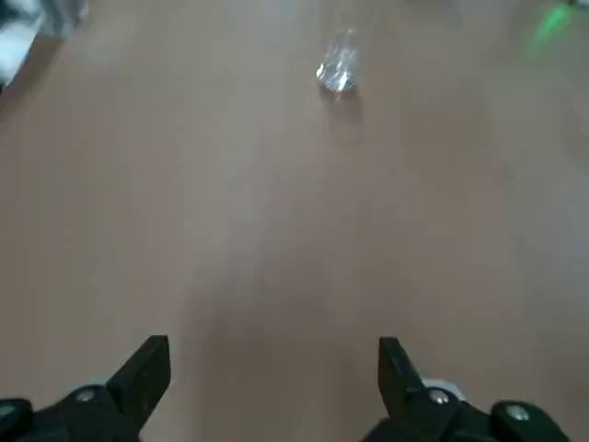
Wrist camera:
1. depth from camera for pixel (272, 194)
About 17.1 inches.
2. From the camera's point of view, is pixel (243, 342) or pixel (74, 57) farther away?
Pixel (74, 57).
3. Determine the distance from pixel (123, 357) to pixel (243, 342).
About 4.3 inches.
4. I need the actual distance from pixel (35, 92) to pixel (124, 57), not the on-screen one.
About 4.8 inches.
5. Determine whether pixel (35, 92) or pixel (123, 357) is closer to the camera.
Pixel (123, 357).
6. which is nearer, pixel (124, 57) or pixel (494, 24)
Pixel (124, 57).
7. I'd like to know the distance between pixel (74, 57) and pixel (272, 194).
About 13.3 inches.
